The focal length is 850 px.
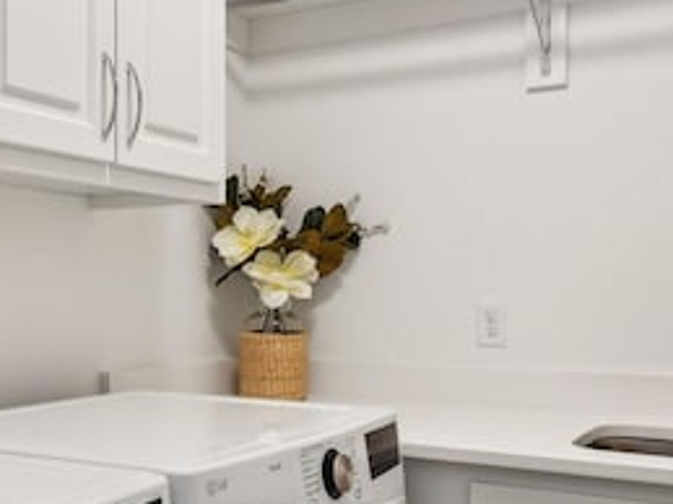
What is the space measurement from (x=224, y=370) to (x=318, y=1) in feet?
3.29

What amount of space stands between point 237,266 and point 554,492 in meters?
0.97

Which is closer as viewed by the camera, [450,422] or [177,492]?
[177,492]

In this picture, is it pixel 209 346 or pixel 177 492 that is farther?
pixel 209 346

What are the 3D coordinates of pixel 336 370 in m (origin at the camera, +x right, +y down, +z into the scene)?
(0.00, 0.32, 2.28)

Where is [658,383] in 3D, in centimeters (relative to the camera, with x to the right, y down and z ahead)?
(71, 29, 190)

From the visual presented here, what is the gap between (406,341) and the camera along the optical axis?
86.9 inches

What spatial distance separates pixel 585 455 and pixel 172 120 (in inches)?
37.8

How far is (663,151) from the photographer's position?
6.37ft

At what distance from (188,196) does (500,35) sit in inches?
35.9

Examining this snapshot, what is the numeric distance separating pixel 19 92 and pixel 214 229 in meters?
1.00

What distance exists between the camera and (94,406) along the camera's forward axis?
154 cm

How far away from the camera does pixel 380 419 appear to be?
1.43m

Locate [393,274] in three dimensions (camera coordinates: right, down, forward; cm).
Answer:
(15, 6, 223)

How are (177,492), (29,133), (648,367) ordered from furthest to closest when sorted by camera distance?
(648,367) > (29,133) > (177,492)

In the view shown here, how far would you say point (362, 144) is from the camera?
90.2 inches

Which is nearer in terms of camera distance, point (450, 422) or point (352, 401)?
point (450, 422)

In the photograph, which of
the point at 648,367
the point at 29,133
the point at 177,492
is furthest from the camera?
the point at 648,367

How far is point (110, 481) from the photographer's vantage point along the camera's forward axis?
0.93 m

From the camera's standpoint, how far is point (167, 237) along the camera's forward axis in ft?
6.88

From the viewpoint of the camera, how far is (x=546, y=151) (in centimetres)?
206

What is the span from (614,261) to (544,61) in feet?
1.63

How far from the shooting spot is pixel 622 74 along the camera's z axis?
6.53ft
